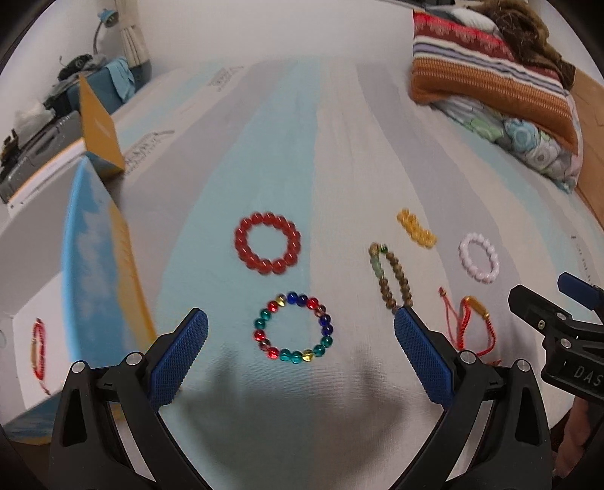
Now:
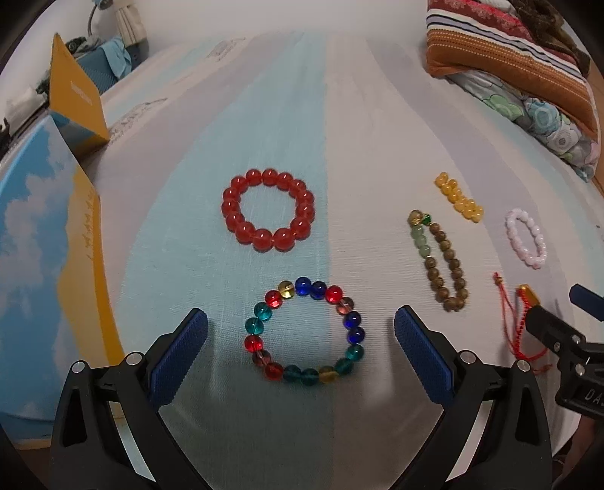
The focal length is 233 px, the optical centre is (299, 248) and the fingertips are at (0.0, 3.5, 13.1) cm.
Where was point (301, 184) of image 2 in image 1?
[291, 224]
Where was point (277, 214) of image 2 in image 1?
[274, 247]
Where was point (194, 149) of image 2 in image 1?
[207, 189]
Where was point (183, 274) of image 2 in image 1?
[207, 290]
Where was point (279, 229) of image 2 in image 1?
[275, 258]
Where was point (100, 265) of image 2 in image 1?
[138, 282]
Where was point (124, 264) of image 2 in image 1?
[160, 283]
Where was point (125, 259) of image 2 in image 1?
[159, 279]
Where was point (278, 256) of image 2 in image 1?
[275, 278]
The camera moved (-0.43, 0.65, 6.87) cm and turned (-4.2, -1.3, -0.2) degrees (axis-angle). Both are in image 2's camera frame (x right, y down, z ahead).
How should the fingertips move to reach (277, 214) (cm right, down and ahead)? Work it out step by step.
Same point in image 1: (274, 247)
Lens distortion: small
With the camera's turn undone = (274, 247) rotated by (4.2, 1.3, 0.2) degrees = (279, 230)
Parallax in y = 230 - 214 = 16 px
Pixels from centre = 230 - 248 = -18 px
Depth = (focal length * move down - pixels from centre * move ahead) / parallax = (233 * 0.65 - (-18) * 6.87) / 16 = (151.45 - (-123.66)) / 16 = 275.11 / 16 = 17.2 cm
Right of the camera = (x - centre x) * depth / focal length = (277 - 299) * 17.2 / 233 = -1.6 cm
Down from the camera = (y - centre y) * depth / focal length = (214 - 248) * 17.2 / 233 = -2.5 cm
Offset = (right, down, depth) - fingertips = (-1.6, -2.5, 17.2) - (0.0, 3.5, 13.1) = (-1.6, -6.0, 4.1) cm
Between the fingers? no
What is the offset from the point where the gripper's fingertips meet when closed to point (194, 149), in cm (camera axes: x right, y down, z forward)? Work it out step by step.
Same point in image 1: (207, 189)
Lens distortion: too large to triangulate
Depth by eye: about 21.6 cm
Right of the camera: about -11.3 cm
Down from the camera: about -10.7 cm
Offset = (right, down, depth) - fingertips = (-11.3, -10.7, 21.6) - (0.0, 3.5, 13.1) = (-11.3, -14.2, 8.5) cm
Between the fingers? no
